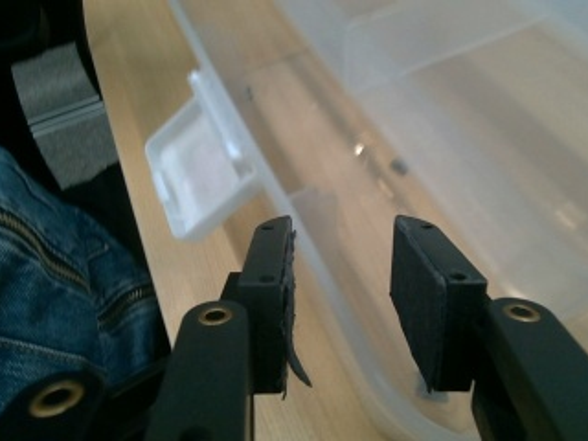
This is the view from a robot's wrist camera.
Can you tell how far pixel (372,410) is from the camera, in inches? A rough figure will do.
approx. 8 in
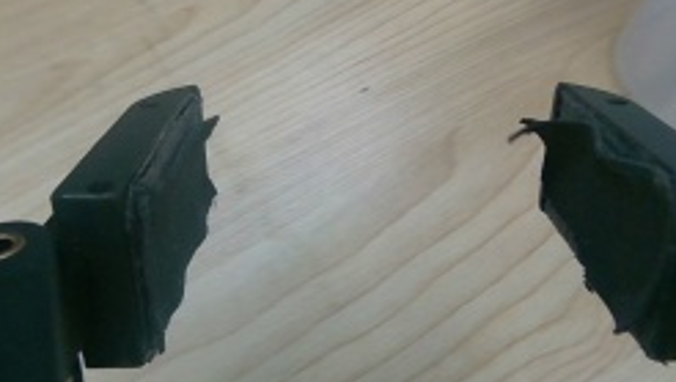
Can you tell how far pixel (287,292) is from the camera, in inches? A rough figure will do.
approx. 7 in
